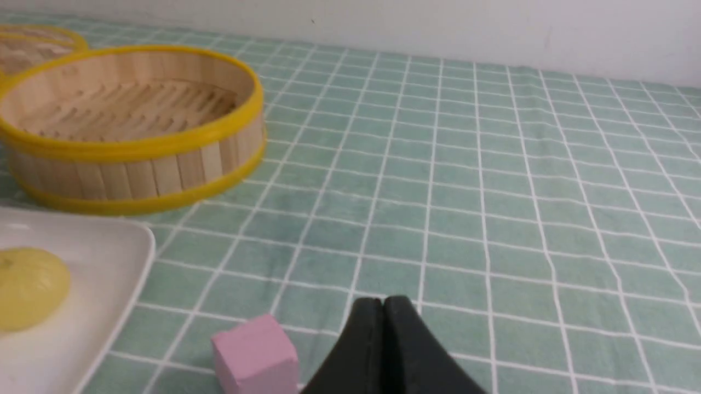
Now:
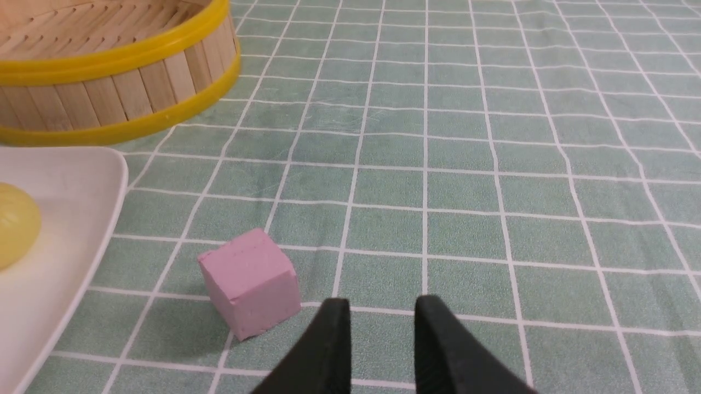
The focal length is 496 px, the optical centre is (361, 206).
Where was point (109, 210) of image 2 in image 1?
[134, 280]
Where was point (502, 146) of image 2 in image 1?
[495, 248]
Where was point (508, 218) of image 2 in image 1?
[495, 318]
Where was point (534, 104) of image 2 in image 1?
[527, 211]
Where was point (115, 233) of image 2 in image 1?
[136, 303]
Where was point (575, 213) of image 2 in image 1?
[556, 319]
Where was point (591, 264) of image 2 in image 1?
[568, 371]
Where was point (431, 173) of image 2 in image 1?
[428, 268]
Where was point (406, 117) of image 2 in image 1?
[410, 212]
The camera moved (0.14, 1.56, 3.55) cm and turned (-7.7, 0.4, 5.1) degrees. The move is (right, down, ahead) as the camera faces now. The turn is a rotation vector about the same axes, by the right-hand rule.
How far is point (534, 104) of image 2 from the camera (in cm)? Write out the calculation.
In image 1: (527, 211)
Lens distortion: small
Corrected for the turn = (527, 211) rotated by (7.7, -0.4, -5.1) degrees = (522, 129)
Parallax in y = 129 − 104 = 25 px
Pixels from centre = 129 − 206 = -77 px
Depth = (focal length × move down − pixels from centre × move ahead) / parallax = (496 × 1.56 − (-77) × 3.55) / 25 = (773.76 − (-273.35)) / 25 = 1047.11 / 25 = 41.9 cm
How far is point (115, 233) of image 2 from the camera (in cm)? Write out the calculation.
In image 1: (136, 303)
Lens distortion: small
Corrected for the turn = (136, 303) rotated by (7.7, -0.4, -5.1) degrees = (143, 255)
Parallax in x = 143 − 115 = 28 px
Pixels from centre = 143 − 361 = -218 px
Depth = (focal length × move right − pixels from centre × move ahead) / parallax = (496 × 0.14 − (-218) × 3.55) / 28 = (69.44 − (-773.9)) / 28 = 843.34 / 28 = 30.1 cm
